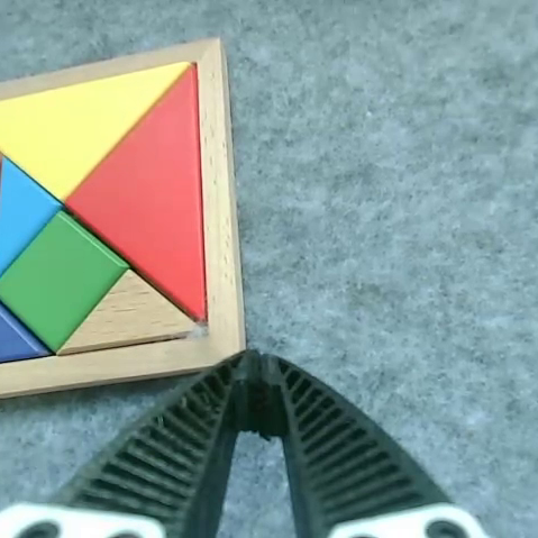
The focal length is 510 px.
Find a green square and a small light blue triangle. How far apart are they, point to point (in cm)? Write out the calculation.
Green square: pixel (57, 280), depth ≈ 16.0 cm
Small light blue triangle: pixel (20, 212), depth ≈ 17.0 cm
Difference in the image plane ≈ 2.8 cm
Depth difference = 17.0 - 16.0 = 1.0 cm
Total distance = √(difference in the image plane² + depth difference²) = √(2.8² + 1.0²) = 3.0 cm
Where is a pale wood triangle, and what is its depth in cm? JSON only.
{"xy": [129, 313], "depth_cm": 15.2}
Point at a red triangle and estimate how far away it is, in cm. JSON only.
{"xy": [152, 194], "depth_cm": 16.3}
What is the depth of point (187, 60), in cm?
17.9
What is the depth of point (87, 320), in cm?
15.4
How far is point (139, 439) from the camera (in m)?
0.092
